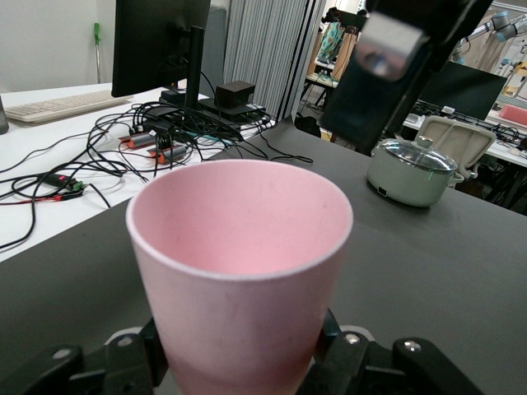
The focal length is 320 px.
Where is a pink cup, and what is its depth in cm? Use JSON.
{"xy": [239, 240], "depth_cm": 14.4}
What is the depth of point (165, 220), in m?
0.122
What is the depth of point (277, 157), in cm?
105.7
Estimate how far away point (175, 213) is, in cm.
12.5
